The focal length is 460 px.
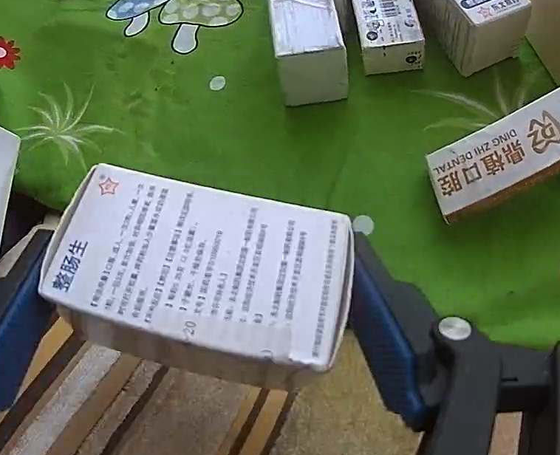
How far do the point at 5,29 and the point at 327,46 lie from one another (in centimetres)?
25.4

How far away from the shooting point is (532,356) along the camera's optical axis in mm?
79

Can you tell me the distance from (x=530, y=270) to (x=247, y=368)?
147 millimetres

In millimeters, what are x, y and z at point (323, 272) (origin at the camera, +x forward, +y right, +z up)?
(97, 9, -10)

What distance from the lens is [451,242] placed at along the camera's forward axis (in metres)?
0.195

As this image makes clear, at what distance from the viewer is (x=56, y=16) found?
28.2 cm

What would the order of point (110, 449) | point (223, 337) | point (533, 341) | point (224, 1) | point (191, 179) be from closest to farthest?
1. point (223, 337)
2. point (110, 449)
3. point (533, 341)
4. point (191, 179)
5. point (224, 1)

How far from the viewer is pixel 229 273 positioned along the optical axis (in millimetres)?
97

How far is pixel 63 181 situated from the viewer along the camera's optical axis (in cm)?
23.1

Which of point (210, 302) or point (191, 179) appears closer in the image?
point (210, 302)

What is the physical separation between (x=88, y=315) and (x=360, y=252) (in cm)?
6.4

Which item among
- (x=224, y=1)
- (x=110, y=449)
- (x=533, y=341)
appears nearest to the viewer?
(x=110, y=449)

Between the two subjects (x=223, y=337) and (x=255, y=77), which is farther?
(x=255, y=77)

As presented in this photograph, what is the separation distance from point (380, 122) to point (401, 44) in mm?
40

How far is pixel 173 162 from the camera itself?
22.9 cm

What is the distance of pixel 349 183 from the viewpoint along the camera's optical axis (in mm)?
212

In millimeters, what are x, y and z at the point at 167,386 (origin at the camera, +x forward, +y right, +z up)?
(153, -37, -59)

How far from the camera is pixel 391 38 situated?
0.677 ft

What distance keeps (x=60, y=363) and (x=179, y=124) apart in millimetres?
140

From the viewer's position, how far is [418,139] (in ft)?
0.701

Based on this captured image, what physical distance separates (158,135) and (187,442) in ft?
0.525

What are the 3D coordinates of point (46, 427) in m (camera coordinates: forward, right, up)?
(0.142, -0.080, -0.080)

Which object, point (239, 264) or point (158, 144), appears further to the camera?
point (158, 144)
